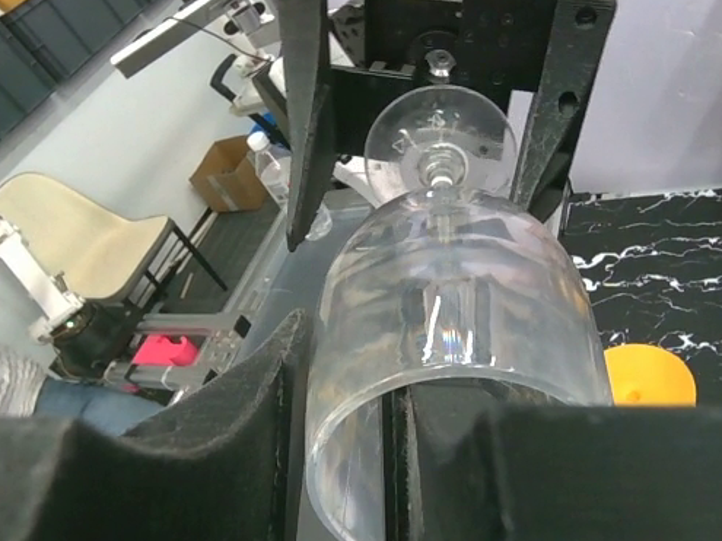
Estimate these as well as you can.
Comparing the point at (582,392) and the point at (716,57), the more distant object is the point at (716,57).
Comparing the point at (56,372) and the point at (298,110), the more distant object is the point at (56,372).
Comparing the point at (486,365) and the point at (522,2), the more distant object is the point at (522,2).
